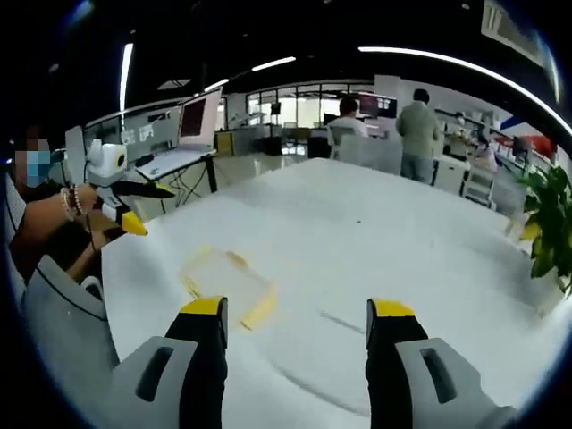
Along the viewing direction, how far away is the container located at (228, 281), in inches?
12.0 inches.
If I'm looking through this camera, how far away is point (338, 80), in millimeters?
4518 millimeters.
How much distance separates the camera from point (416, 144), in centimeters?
185.4 centimeters.
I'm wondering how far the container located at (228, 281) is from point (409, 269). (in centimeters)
35.0 centimeters.
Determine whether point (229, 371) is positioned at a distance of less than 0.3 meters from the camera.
Yes.
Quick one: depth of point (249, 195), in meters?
0.636 meters.
